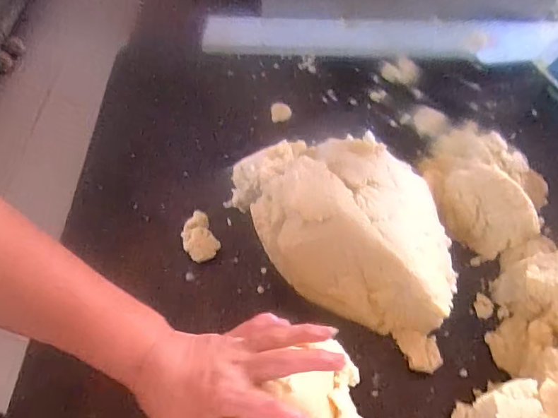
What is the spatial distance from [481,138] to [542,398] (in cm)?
35.5

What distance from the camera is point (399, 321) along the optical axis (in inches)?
19.26

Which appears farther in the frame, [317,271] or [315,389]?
[317,271]

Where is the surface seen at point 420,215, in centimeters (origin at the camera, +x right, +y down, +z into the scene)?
(16.3, 0.8, 51.0)

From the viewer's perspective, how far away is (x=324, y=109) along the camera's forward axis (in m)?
0.803

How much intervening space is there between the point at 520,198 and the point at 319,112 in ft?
1.237

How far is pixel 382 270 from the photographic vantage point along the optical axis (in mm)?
457

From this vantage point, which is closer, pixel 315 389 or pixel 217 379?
pixel 217 379

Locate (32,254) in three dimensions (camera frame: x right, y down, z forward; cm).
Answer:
(-19.4, 3.6, 34.8)

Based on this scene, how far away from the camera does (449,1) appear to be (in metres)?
0.938

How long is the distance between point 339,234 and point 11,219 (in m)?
0.292

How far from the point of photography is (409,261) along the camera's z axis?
0.471m

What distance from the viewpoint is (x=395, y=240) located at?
0.470 metres

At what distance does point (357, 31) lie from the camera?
3.340ft

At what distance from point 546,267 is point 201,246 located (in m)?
0.407

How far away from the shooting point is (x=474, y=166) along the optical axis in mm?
579

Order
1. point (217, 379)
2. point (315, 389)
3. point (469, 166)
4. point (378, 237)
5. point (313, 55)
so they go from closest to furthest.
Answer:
point (217, 379)
point (315, 389)
point (378, 237)
point (469, 166)
point (313, 55)

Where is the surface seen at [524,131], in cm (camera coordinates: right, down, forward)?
(41.8, -13.2, 75.3)

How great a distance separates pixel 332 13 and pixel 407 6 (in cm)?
16.5

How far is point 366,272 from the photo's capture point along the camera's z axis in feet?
1.514

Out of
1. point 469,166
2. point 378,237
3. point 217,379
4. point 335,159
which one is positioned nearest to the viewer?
point 217,379

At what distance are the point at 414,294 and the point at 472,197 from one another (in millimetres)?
181

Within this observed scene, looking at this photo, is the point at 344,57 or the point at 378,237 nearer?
the point at 378,237
